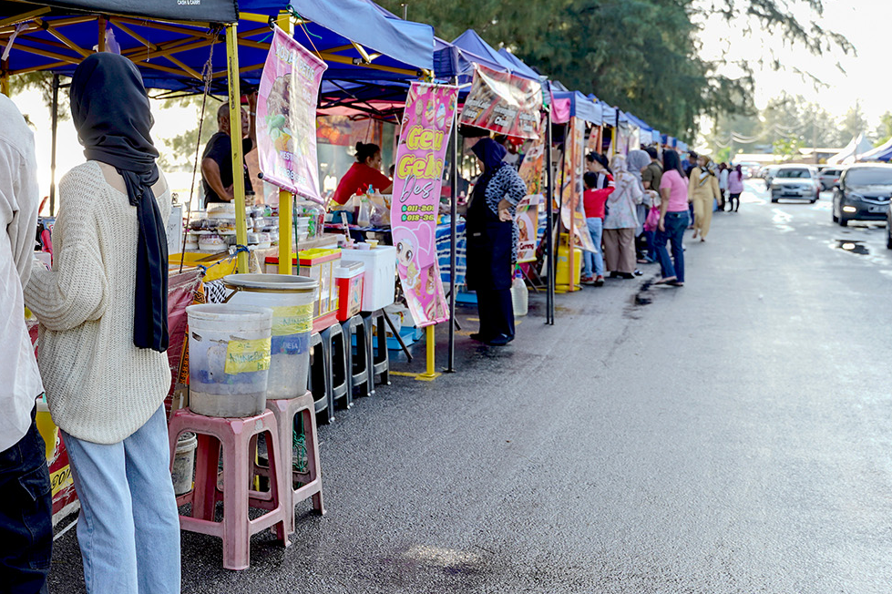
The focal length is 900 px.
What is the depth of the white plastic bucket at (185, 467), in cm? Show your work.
Edges: (185, 432), (181, 495)
Actual span: about 31.3 cm
Span in the image = sqrt((185 - 181)^2 + (495 - 432)^2) = 63 px
Depth = focal length * actual span / span in the image = 900 * 31.3 / 63 = 447.1 cm
